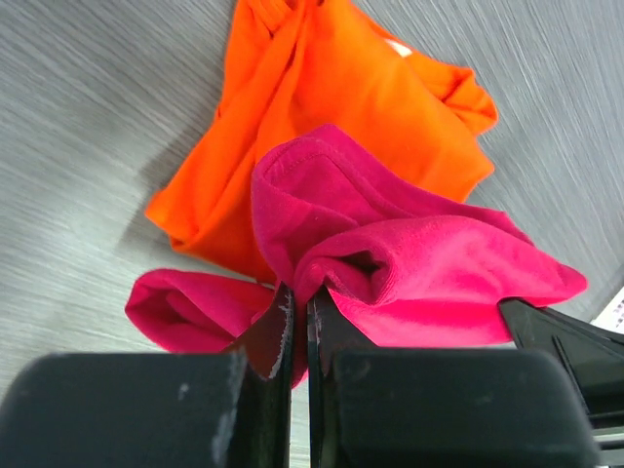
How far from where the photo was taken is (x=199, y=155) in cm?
21.9

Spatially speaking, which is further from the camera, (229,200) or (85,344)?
(85,344)

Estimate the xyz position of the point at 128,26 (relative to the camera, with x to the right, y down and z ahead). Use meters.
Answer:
(-0.097, -0.110, 0.199)

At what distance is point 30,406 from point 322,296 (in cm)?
9.0

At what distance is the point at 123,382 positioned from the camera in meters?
0.032

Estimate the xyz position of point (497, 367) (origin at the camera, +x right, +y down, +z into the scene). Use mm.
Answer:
(16, 11, 33)

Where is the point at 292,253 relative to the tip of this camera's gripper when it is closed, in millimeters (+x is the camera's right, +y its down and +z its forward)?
(-5, -11, -2)

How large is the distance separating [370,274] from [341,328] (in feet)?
0.188

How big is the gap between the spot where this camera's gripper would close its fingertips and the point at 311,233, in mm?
19

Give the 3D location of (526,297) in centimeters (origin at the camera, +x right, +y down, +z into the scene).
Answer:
(14.2, 4.1, 25.3)

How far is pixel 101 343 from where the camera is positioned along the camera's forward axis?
0.276m

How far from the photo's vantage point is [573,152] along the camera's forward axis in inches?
17.06

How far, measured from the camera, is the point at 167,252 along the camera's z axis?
0.875ft

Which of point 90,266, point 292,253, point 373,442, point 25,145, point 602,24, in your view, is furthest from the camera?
point 602,24

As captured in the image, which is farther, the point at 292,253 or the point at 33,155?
the point at 33,155

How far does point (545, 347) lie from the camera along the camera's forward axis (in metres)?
0.249

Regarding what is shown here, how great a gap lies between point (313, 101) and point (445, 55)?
0.422 feet

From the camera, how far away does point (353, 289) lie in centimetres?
13.7

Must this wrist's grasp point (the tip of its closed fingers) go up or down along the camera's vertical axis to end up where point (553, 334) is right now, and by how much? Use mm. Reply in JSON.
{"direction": "down", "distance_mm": 46}

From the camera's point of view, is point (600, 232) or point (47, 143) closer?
point (47, 143)

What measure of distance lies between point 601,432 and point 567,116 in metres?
0.312

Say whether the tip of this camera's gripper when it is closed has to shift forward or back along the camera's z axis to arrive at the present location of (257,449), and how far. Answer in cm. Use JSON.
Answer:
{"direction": "back", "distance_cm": 10.2}

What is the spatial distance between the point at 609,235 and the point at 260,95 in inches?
23.80

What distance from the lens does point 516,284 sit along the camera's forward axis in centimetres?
23.9

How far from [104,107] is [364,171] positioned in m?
0.149

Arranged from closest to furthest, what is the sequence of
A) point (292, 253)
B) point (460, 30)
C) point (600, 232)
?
point (292, 253), point (460, 30), point (600, 232)

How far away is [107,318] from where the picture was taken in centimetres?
26.9
